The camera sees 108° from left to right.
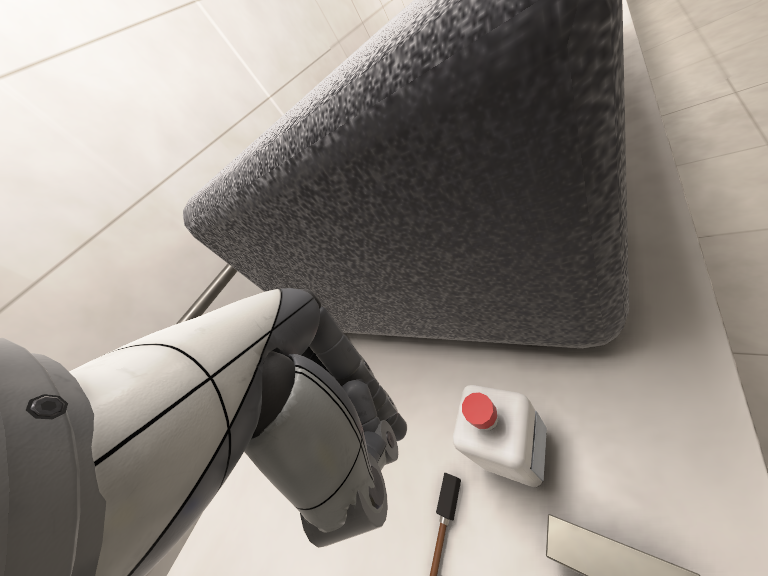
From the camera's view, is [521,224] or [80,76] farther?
[80,76]

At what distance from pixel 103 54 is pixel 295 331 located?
1869mm

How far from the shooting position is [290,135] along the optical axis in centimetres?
33.7

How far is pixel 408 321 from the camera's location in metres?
0.568

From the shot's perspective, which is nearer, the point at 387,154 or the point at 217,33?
the point at 387,154

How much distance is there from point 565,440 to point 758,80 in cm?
278.0

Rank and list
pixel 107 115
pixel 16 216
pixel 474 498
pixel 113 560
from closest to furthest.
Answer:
pixel 113 560 → pixel 474 498 → pixel 16 216 → pixel 107 115

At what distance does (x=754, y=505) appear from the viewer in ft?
0.950

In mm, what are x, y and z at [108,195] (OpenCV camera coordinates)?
(-1151, -387, 1164)

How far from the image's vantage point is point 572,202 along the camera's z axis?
0.846ft

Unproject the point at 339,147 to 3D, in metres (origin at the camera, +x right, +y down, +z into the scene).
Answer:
(-0.048, -0.151, 0.300)

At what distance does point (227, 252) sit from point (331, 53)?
7.753ft

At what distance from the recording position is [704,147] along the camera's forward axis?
5.219ft

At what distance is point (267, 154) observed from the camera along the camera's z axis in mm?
372

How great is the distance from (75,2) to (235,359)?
1.982 metres

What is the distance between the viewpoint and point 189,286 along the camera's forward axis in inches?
53.85

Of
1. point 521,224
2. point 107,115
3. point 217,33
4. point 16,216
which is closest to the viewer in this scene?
point 521,224

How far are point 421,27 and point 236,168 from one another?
0.338 m

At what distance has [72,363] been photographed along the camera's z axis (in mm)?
1061

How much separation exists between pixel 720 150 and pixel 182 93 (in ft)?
9.395

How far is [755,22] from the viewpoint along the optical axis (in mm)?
1989

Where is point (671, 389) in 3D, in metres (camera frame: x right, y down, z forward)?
(0.390, 0.138, 0.378)

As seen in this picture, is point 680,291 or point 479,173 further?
point 680,291
